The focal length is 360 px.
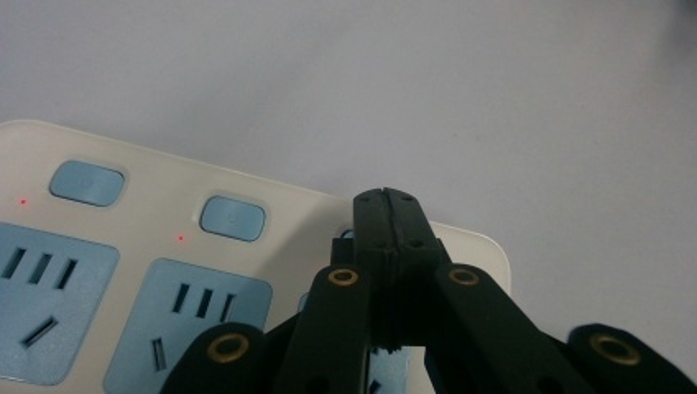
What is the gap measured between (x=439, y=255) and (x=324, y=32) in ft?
0.45

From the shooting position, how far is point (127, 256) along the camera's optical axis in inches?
3.85

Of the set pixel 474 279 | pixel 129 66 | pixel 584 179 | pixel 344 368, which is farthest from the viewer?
pixel 584 179

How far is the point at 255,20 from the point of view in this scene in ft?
0.55

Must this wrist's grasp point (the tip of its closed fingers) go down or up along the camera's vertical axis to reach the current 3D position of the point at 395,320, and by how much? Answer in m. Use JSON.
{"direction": "down", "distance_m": 0.020}

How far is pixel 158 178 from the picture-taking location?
0.11 meters

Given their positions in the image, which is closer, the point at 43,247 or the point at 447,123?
the point at 43,247

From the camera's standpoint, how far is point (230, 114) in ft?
0.49

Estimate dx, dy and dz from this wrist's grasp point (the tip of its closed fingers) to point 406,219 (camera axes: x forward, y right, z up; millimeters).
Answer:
(-24, 5, 2)

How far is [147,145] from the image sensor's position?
138 millimetres

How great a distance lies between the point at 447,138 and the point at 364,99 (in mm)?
43

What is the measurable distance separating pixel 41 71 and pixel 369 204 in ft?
0.47

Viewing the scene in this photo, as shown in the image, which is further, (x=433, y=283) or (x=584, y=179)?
(x=584, y=179)

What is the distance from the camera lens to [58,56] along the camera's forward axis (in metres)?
0.14

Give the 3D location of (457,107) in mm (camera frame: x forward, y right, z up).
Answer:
(175, 54, 44)

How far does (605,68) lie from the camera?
0.21m

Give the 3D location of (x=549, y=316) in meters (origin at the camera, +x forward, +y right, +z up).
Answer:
(0.147, 0.083, -0.049)

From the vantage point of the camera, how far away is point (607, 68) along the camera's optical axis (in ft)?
0.68

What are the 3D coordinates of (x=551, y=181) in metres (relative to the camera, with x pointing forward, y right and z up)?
(0.171, 0.097, 0.008)

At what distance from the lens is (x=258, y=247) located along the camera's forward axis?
10.6cm

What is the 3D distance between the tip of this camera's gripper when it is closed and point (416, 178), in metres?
0.05

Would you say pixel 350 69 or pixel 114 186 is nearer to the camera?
pixel 114 186

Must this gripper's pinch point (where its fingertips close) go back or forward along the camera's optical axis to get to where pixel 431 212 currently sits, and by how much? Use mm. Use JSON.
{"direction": "forward", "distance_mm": 39}

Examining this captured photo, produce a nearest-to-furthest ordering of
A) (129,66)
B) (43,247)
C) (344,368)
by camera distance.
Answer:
(344,368)
(43,247)
(129,66)

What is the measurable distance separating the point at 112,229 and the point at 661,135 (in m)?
0.26

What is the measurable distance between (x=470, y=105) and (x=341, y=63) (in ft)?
0.22

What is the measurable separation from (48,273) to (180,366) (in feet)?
0.22
